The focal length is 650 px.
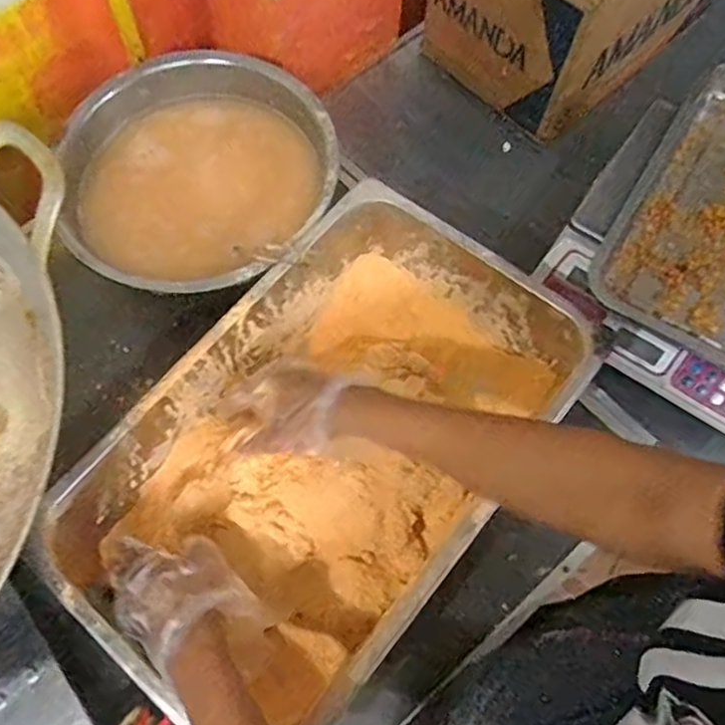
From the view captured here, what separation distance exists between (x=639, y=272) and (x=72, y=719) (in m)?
0.726

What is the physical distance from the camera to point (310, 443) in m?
0.594

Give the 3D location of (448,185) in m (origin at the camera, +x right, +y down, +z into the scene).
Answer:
(0.132, -0.273, 1.022)

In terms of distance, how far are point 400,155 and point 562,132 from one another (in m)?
0.235

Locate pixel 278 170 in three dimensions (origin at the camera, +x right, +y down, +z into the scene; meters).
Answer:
(-0.107, -0.242, 0.828)

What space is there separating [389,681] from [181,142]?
0.692 metres

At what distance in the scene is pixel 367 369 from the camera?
0.748 meters

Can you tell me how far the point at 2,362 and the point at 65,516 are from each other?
0.169 meters

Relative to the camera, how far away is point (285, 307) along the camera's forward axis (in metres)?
0.743

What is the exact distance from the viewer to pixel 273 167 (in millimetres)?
831

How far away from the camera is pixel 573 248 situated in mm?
771

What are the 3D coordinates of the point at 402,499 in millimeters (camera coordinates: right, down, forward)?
(40, 139, 663)

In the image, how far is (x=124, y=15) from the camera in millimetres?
789

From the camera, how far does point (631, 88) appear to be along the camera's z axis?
86.9 cm

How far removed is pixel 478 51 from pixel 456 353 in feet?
1.361

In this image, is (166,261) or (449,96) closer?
(166,261)

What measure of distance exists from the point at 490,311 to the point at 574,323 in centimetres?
10.7

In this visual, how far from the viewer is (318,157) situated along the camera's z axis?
82.1 cm

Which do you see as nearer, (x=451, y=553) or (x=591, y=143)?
(x=451, y=553)

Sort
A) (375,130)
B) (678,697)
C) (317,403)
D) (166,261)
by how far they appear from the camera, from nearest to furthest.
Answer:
(678,697) < (317,403) < (166,261) < (375,130)

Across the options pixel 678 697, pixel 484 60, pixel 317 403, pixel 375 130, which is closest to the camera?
pixel 678 697

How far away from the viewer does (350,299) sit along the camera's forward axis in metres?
0.842

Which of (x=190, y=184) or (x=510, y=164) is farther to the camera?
(x=510, y=164)
